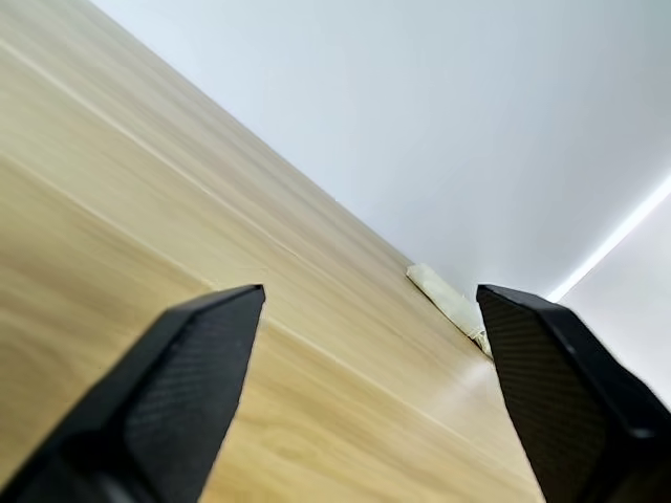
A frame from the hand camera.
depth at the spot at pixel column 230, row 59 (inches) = 20
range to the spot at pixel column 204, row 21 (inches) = 19
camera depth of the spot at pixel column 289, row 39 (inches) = 20
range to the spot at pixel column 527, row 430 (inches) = 3
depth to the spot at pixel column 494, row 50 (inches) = 22
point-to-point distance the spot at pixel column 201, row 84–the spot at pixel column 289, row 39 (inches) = 6
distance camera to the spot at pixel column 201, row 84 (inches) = 21
